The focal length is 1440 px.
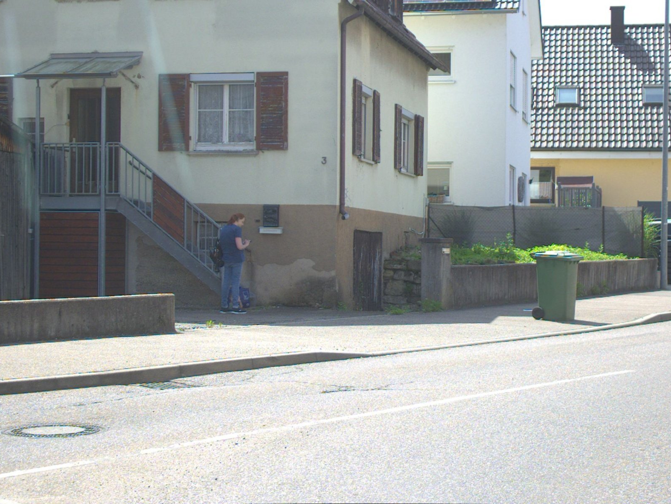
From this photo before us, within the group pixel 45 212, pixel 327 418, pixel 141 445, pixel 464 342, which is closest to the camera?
pixel 141 445

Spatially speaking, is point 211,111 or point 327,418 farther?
point 211,111

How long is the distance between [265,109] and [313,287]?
3.21 m

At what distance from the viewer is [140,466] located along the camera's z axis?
8757 mm

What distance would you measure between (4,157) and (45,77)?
238cm

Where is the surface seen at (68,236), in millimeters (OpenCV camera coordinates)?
(-4518, -264, 24393)

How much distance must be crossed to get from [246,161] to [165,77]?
2.07 m

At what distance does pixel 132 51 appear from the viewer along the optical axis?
25.3 m

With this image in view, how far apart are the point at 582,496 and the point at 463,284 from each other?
1606 centimetres

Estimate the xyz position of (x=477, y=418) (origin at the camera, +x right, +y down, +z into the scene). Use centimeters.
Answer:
(107, 125, 1082)

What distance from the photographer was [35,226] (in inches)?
940

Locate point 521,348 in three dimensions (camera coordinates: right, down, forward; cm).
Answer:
(233, 120, 1794)

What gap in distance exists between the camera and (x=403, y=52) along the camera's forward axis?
94.8 feet

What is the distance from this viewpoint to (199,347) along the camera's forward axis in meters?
16.0

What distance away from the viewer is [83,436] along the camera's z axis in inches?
404

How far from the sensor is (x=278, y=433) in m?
10.1

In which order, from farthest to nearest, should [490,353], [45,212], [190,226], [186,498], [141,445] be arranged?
[45,212] > [190,226] > [490,353] > [141,445] > [186,498]

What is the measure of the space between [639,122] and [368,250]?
24220 mm

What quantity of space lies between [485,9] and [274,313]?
14725 mm

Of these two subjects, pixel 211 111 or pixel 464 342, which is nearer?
pixel 464 342

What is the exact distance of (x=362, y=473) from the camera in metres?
8.43

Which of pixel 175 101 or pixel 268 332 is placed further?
pixel 175 101

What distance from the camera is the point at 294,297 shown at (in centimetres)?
2462
